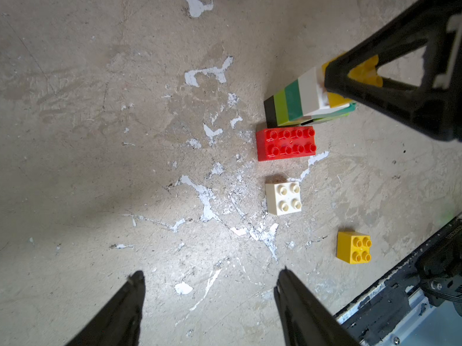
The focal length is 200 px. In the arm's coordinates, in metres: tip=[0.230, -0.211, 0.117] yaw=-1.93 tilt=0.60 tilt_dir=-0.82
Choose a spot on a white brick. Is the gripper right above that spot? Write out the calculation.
White brick: at (283, 198)
Spot straight below the gripper: (183, 230)
Gap right in the image ≈ 0.103 m
Gap up in the image ≈ 0.030 m
Image right, in the arm's axes = (cos(yaw), sin(yaw)) = (cos(-1.93), sin(-1.93)) = (-0.352, -0.936)
Image up, in the arm's axes = (-sin(yaw), cos(yaw)) = (0.936, -0.352)
Move = gap right × image right + gap up × image up = 0.103 × (-0.352, -0.936) + 0.030 × (0.936, -0.352) = (-0.008, -0.107) m
Goal = tip + move = (0.230, -0.211) + (-0.008, -0.107) = (0.222, -0.318) m
Distance to move = √((-0.008)² + (-0.107)²) = 0.107 m
Lined up (within 0.02 m)? 0.107 ≥ 0.02, so no
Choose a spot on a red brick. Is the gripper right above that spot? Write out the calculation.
Red brick: at (286, 143)
Spot straight below the gripper: (183, 230)
Gap right in the image ≈ 0.107 m
Gap up in the image ≈ 0.085 m
Image right, in the arm's axes = (cos(yaw), sin(yaw)) = (cos(-1.93), sin(-1.93)) = (-0.352, -0.936)
Image up, in the arm's axes = (-sin(yaw), cos(yaw)) = (0.936, -0.352)
Move = gap right × image right + gap up × image up = 0.107 × (-0.352, -0.936) + 0.085 × (0.936, -0.352) = (0.042, -0.130) m
Goal = tip + move = (0.230, -0.211) + (0.042, -0.130) = (0.272, -0.341) m
Distance to move = √(0.042² + (-0.130)²) = 0.137 m
Lined up (within 0.02 m)? 0.137 ≥ 0.02, so no
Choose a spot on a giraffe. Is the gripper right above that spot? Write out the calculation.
Giraffe: at (296, 102)
Spot straight below the gripper: (183, 230)
Gap right in the image ≈ 0.093 m
Gap up in the image ≈ 0.113 m
Image right, in the arm's axes = (cos(yaw), sin(yaw)) = (cos(-1.93), sin(-1.93)) = (-0.352, -0.936)
Image up, in the arm's axes = (-sin(yaw), cos(yaw)) = (0.936, -0.352)
Move = gap right × image right + gap up × image up = 0.093 × (-0.352, -0.936) + 0.113 × (0.936, -0.352) = (0.073, -0.127) m
Goal = tip + move = (0.230, -0.211) + (0.073, -0.127) = (0.303, -0.338) m
Distance to move = √(0.073² + (-0.127)²) = 0.146 m
Lined up (within 0.02 m)? 0.146 ≥ 0.02, so no
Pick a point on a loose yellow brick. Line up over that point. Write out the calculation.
Loose yellow brick: at (353, 248)
Spot straight below the gripper: (183, 230)
Gap right in the image ≈ 0.203 m
Gap up in the image ≈ -0.028 m
Image right, in the arm's axes = (cos(yaw), sin(yaw)) = (cos(-1.93), sin(-1.93)) = (-0.352, -0.936)
Image up, in the arm's axes = (-sin(yaw), cos(yaw)) = (0.936, -0.352)
Move = gap right × image right + gap up × image up = 0.203 × (-0.352, -0.936) + (-0.028) × (0.936, -0.352) = (-0.098, -0.180) m
Goal = tip + move = (0.230, -0.211) + (-0.098, -0.180) = (0.132, -0.391) m
Distance to move = √((-0.098)² + (-0.180)²) = 0.205 m
Lined up before the move (within 0.02 m)? 0.205 ≥ 0.02, so no
